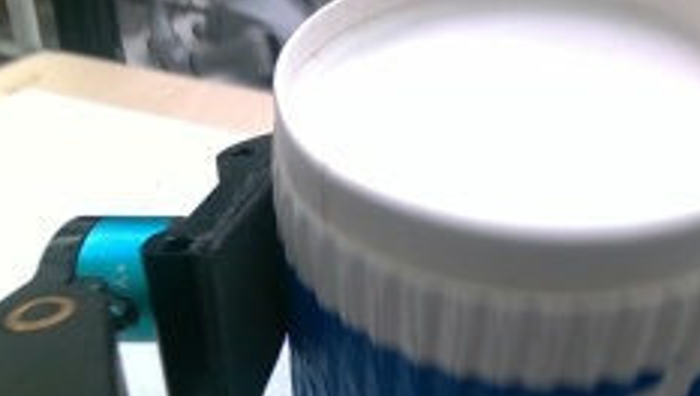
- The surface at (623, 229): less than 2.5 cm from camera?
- No
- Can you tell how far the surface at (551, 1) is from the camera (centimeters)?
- Approximately 9.2 cm.
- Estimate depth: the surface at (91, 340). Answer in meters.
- That's 0.068 m.
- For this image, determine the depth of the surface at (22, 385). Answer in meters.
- Close to 0.063 m.
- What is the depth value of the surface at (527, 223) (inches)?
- Close to 2.4 in.
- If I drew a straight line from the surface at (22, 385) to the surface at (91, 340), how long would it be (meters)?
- Close to 0.007 m.
